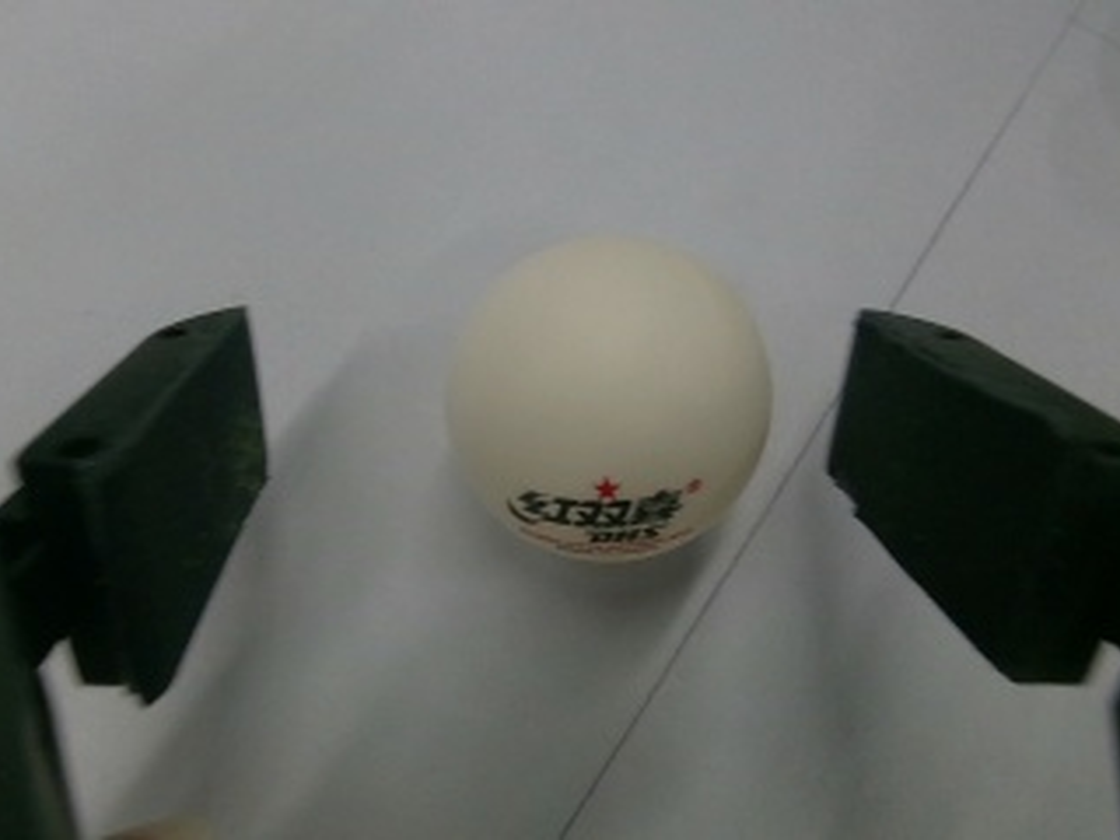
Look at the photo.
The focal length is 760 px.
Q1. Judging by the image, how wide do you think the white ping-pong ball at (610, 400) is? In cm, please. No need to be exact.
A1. Approximately 4 centimetres

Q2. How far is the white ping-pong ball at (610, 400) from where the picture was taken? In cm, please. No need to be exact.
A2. Approximately 8 centimetres

